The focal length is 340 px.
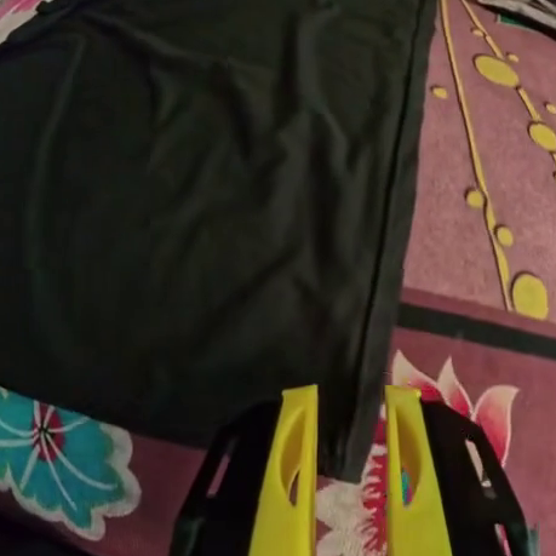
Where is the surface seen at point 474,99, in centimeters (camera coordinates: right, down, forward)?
(19.0, -20.6, 31.1)

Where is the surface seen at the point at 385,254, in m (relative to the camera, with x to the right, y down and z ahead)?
(0.079, -0.020, 0.249)

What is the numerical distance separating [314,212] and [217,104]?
151 millimetres

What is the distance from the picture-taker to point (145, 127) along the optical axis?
0.317 meters

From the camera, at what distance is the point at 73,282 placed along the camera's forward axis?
0.275m

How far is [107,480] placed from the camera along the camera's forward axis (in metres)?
0.224

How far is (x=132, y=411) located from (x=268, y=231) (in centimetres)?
17.0

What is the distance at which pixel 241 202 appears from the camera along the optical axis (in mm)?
277

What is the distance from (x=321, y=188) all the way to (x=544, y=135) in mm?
260

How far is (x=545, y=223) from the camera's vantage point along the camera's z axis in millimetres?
254

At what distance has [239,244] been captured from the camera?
10.45 inches

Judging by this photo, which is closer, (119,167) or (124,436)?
(124,436)

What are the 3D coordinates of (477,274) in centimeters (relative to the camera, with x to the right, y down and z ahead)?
(15.6, -1.1, 24.4)

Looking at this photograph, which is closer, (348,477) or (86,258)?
(348,477)

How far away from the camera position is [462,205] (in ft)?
0.874

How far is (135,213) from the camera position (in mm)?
286

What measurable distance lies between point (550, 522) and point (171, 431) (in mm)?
327

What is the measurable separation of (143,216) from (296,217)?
0.414 ft

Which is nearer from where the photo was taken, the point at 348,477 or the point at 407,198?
the point at 348,477

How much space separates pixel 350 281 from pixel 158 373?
0.519ft

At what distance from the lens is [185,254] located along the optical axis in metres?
0.268
